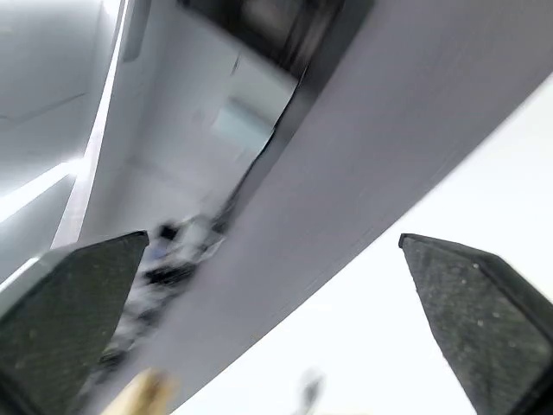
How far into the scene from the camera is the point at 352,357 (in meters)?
0.336

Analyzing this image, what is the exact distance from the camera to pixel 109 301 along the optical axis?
0.073 metres

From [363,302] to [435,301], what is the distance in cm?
30.9

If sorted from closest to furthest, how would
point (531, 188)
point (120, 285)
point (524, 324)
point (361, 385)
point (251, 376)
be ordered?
point (524, 324), point (120, 285), point (531, 188), point (361, 385), point (251, 376)

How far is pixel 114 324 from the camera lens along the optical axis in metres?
0.075

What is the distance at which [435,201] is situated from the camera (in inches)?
12.84

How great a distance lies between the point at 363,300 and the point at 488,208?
18.2cm

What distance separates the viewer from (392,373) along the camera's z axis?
0.281 meters

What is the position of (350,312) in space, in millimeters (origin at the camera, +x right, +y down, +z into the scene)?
(107, 128, 374)

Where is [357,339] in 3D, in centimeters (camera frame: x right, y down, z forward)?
(10.8, 15.2, 34.4)

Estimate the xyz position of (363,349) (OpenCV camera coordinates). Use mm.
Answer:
(110, 158, 327)

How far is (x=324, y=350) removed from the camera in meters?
0.385

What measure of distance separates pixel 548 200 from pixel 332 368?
30.0cm

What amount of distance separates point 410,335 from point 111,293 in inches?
11.83

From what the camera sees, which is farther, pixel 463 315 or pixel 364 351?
pixel 364 351

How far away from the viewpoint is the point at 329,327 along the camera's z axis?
40.0cm

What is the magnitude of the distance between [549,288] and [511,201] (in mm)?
88

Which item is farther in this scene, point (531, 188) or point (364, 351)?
point (364, 351)

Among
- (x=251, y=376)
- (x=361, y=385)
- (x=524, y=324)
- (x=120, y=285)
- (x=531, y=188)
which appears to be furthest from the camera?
(x=251, y=376)

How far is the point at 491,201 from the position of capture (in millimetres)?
266

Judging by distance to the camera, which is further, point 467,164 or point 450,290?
point 467,164

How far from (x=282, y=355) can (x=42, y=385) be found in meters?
0.471

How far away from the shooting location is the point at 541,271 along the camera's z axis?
207mm
